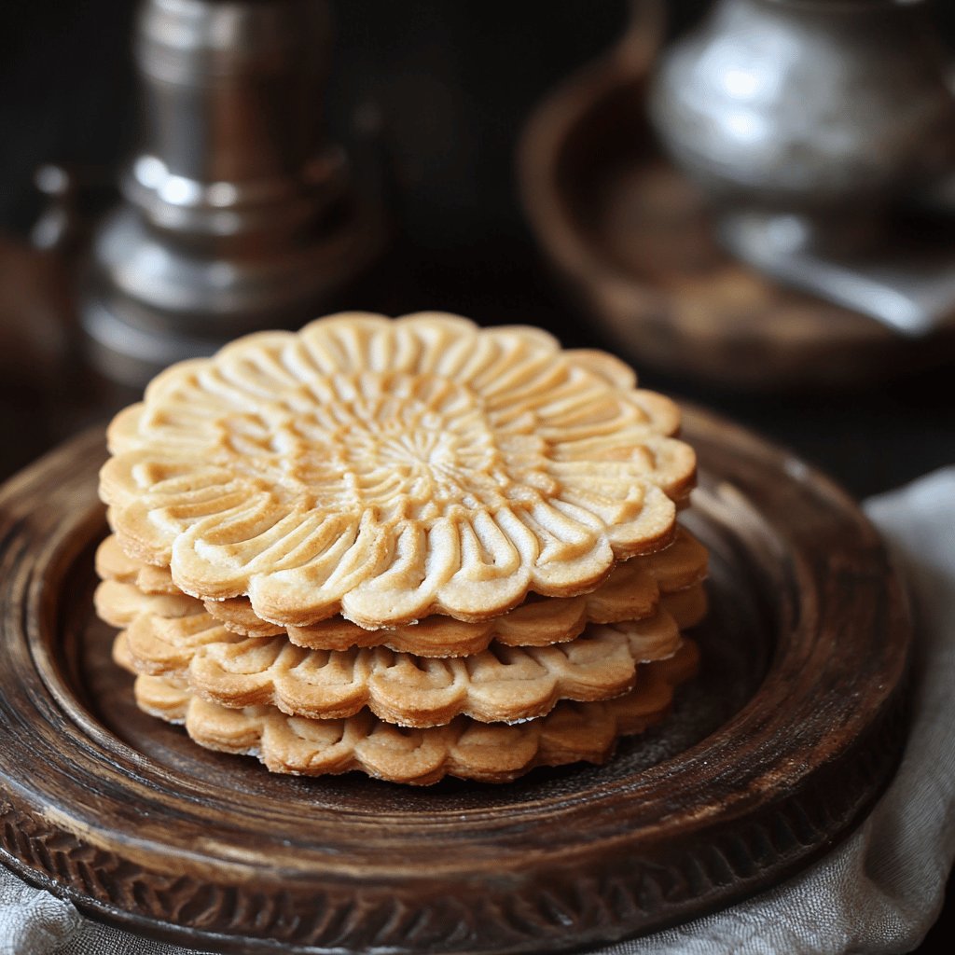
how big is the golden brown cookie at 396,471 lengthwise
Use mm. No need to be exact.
98
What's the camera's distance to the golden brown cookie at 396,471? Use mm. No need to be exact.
358
